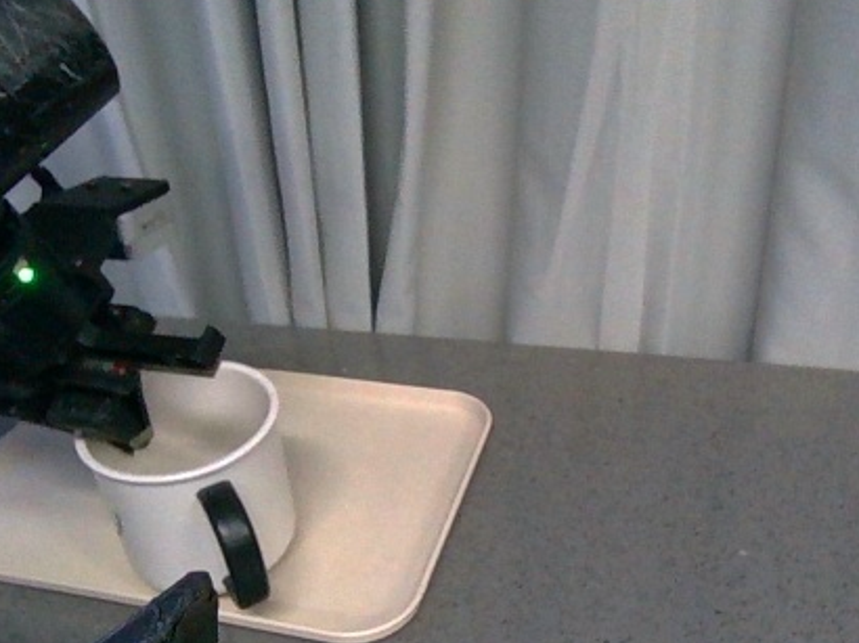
**Question:** Should you shift left or right to be lined up with the handle located at (223, 503)?
**Answer:** left

**Question:** how much further forward from the jaw tips to the handle located at (223, 503)
**Answer:** about 22.9 cm

